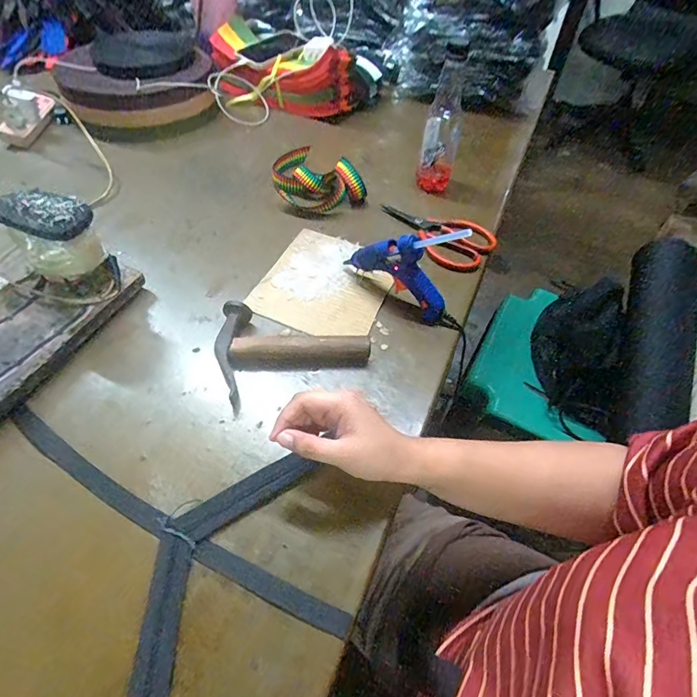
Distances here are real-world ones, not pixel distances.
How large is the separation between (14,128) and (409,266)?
2.269 ft

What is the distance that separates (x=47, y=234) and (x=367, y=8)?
2.351 ft

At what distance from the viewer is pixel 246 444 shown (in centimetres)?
41.7

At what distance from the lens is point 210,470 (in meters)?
0.402

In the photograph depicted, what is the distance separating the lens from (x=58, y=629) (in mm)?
327

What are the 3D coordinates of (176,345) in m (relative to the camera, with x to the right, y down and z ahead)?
(-0.196, -0.003, 0.491)

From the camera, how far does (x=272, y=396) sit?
0.455 m

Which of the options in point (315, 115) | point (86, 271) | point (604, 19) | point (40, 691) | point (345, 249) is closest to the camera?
point (40, 691)

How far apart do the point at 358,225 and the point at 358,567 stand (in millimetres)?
466

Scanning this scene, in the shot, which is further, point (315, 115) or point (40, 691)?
point (315, 115)

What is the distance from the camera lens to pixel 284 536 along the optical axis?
14.56 inches

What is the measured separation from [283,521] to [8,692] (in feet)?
0.709

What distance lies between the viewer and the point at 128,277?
1.664 feet

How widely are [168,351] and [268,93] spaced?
1.881 ft

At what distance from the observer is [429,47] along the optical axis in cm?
77.5

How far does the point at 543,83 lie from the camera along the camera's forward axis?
0.832 metres

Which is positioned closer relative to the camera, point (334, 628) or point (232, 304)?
point (334, 628)

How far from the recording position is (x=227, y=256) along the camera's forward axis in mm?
575

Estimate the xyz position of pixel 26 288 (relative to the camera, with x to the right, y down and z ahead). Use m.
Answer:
(-0.361, -0.067, 0.483)

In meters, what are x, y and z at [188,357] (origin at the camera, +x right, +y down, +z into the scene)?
(-0.179, 0.010, 0.480)

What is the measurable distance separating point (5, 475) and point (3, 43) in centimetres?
89.1

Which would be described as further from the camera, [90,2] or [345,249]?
[90,2]

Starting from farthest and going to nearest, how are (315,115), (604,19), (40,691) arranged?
(604,19) > (315,115) > (40,691)
